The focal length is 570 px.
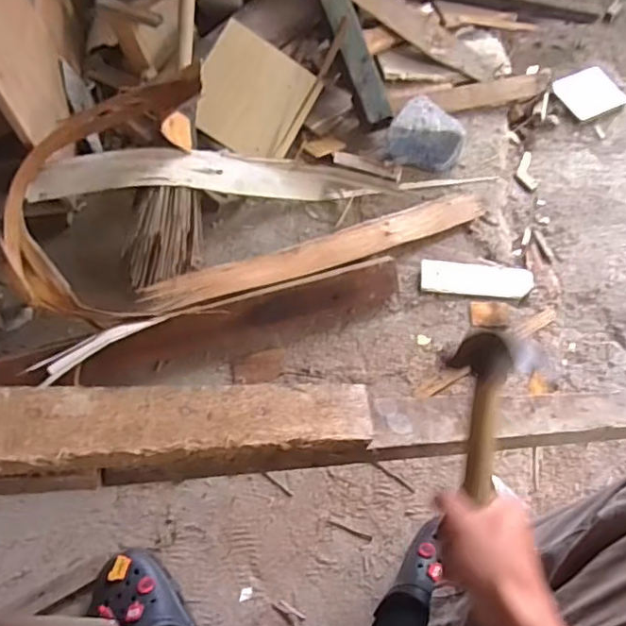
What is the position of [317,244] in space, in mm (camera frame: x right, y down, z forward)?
(13, -116, 1026)

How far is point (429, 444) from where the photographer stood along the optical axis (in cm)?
60.4

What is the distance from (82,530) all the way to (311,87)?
879 mm

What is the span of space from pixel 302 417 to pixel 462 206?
685 mm

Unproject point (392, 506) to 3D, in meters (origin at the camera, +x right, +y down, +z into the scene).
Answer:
(0.119, 0.289, 0.809)

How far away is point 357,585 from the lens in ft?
2.483

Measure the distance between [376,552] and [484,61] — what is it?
104.0 cm

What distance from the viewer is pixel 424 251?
104.3 cm

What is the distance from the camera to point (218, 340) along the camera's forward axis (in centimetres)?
95.5

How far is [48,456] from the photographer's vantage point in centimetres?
44.6

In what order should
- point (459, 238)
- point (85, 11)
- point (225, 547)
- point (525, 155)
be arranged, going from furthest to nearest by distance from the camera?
point (85, 11) > point (525, 155) > point (459, 238) > point (225, 547)

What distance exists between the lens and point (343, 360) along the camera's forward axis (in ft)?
3.074

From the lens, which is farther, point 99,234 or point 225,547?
point 99,234

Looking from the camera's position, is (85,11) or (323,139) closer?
(323,139)

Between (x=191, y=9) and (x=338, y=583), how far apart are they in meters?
0.988

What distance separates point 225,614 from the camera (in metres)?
0.744

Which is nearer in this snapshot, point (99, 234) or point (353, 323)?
point (353, 323)

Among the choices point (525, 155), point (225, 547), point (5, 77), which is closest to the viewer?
point (225, 547)

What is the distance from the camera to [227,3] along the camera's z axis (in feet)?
3.903

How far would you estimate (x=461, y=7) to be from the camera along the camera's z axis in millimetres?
1321

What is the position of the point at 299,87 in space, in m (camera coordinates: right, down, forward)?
(-0.018, -0.425, 1.156)

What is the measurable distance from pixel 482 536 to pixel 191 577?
1.692ft

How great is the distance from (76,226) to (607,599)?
102.8 cm
